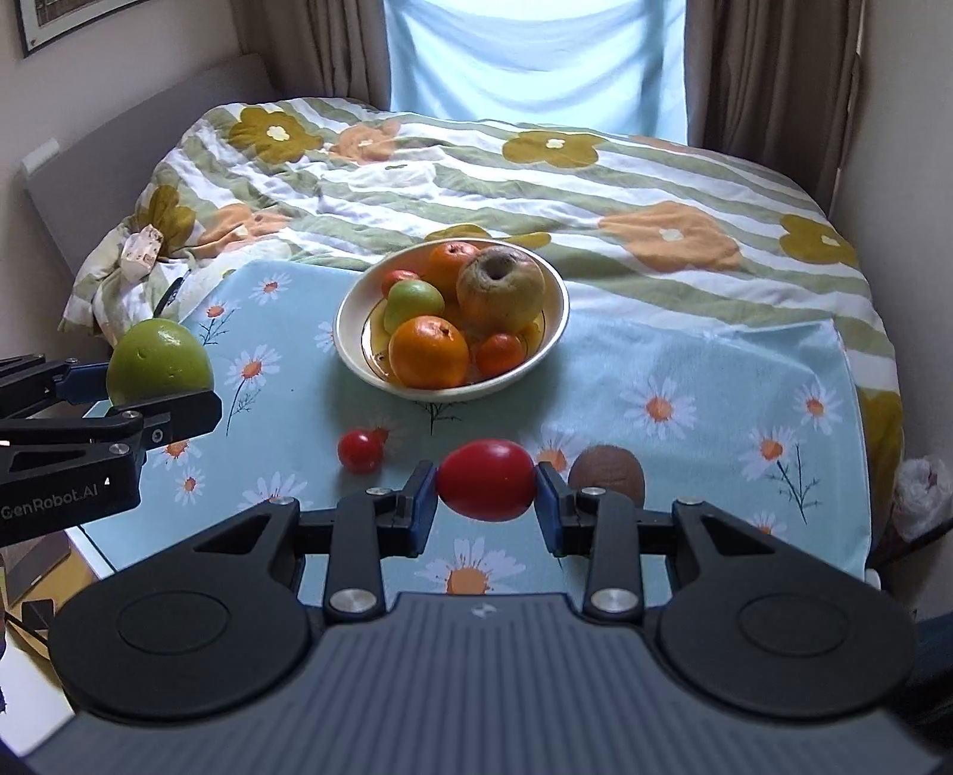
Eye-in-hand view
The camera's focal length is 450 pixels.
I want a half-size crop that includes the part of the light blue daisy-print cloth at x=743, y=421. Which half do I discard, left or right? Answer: left
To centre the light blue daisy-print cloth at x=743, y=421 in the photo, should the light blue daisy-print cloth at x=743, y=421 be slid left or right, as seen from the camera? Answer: left
